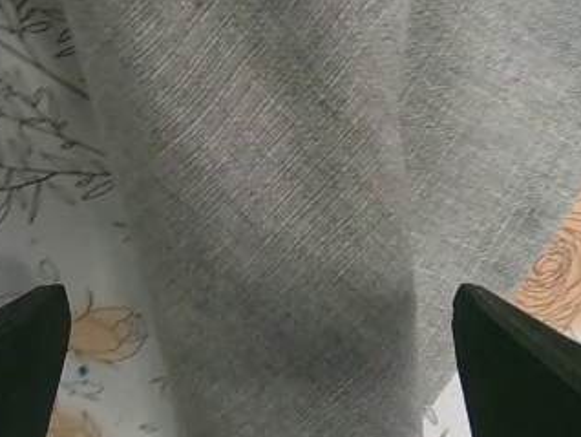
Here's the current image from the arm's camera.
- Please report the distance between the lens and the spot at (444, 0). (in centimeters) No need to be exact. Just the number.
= 16
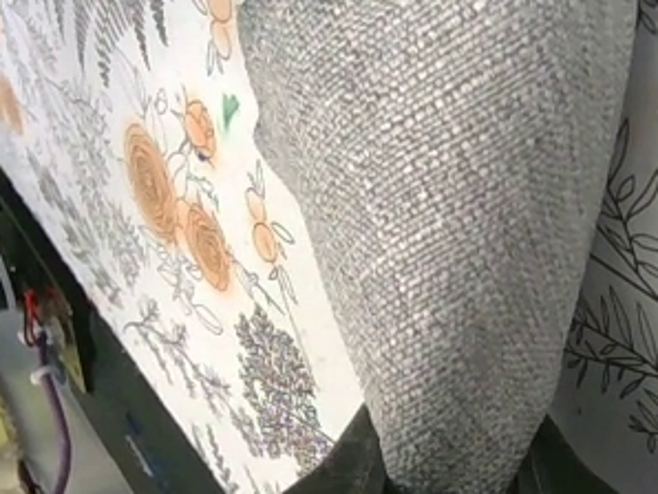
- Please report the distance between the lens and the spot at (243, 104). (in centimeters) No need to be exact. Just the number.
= 22
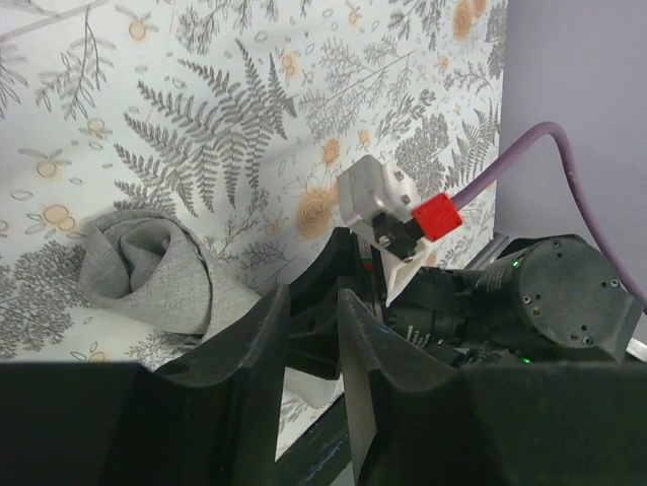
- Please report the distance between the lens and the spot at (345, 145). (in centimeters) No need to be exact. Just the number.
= 35
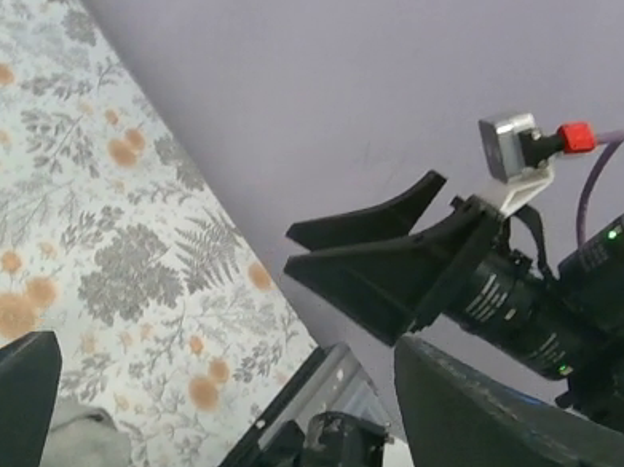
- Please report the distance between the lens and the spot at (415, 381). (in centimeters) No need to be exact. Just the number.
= 14
